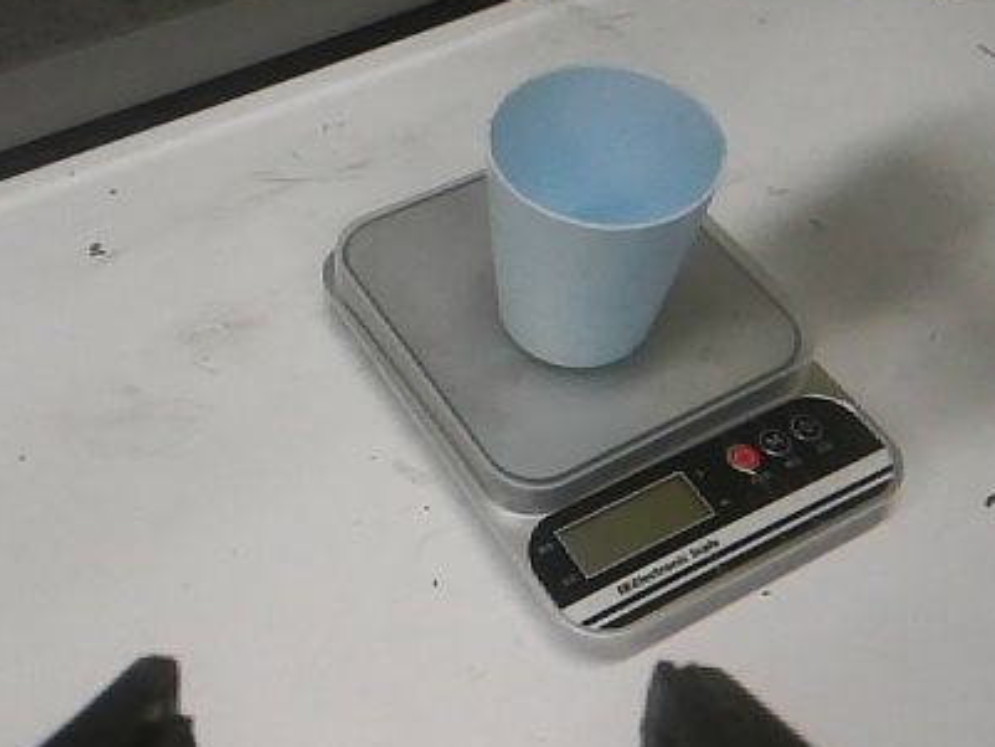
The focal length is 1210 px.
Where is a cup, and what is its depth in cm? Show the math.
Pixel: (606, 157)
Edges: (531, 350), (633, 71)
Size in pixels = sqrt((633 - 531)^2 + (350 - 71)^2) = 297 px
Real size: about 9.9 cm
Depth = focal length * real size / size in pixels = 1210 * 9.9 / 297 = 40.3 cm
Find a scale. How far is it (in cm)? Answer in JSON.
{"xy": [656, 485], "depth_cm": 42.8}
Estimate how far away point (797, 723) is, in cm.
40.3
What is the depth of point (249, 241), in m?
0.525
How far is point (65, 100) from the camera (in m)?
0.537
